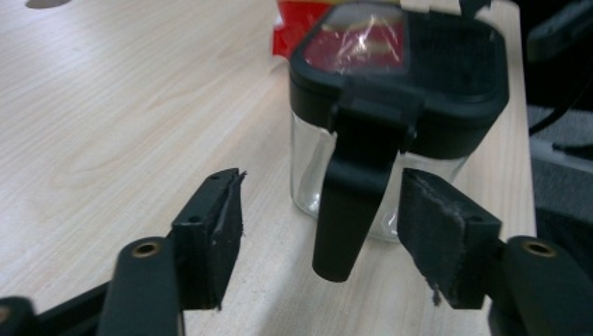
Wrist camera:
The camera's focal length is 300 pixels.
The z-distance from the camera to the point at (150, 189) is 7.0 inches.
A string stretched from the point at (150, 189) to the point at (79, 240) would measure 1.7 inches.
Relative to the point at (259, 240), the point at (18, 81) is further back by 3.5 inches.
